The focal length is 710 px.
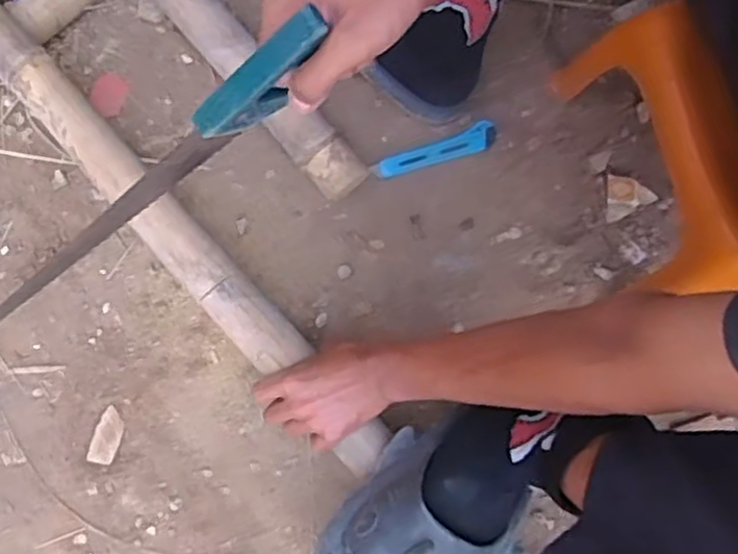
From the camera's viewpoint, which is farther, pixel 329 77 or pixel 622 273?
pixel 622 273

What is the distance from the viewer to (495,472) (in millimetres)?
652

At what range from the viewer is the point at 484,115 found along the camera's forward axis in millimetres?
871

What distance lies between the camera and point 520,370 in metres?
0.51

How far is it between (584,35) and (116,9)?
1.897 feet

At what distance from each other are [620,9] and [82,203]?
26.90 inches

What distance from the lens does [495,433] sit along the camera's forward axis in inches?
27.23

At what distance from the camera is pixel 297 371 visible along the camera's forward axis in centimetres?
69.2

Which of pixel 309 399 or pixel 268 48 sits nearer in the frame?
pixel 268 48

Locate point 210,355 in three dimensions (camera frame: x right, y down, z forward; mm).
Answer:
(-183, 90, 793)

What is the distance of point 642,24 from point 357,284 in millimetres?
383

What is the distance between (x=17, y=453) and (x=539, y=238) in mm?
645

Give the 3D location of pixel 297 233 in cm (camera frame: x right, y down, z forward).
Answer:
(-8.8, -5.2, 82.9)

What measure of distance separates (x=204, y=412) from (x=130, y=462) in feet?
0.33

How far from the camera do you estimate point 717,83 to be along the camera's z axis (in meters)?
0.71

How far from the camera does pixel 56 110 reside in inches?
27.97

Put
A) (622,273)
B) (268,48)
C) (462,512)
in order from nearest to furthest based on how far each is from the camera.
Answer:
(268,48) < (462,512) < (622,273)

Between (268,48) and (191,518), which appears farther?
(191,518)

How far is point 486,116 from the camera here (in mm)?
871

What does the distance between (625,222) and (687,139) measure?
0.17 metres

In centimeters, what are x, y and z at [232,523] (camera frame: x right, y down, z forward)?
(-15.2, 26.8, 77.1)

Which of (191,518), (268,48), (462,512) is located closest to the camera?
(268,48)

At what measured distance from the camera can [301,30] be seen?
39.5 cm
